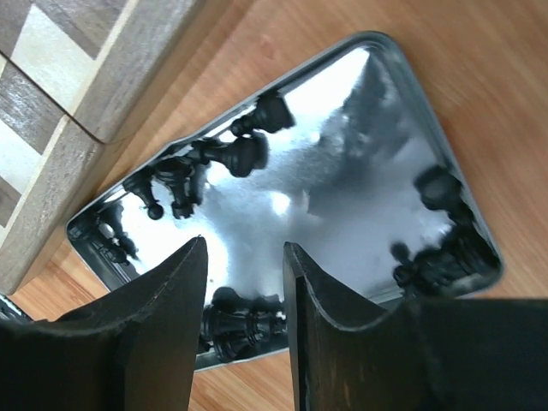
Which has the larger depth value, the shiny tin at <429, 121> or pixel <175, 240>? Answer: Pixel <175, 240>, it's more distant.
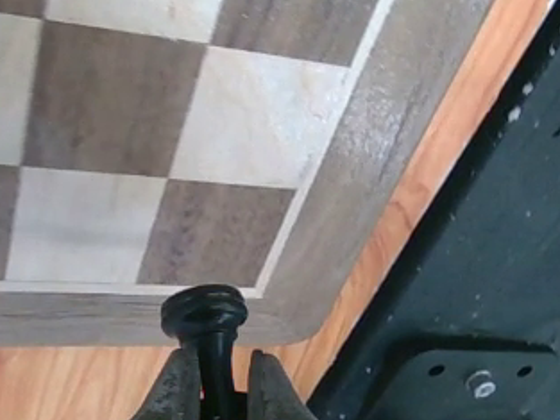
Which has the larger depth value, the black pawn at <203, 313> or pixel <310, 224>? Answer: Pixel <310, 224>, it's more distant.
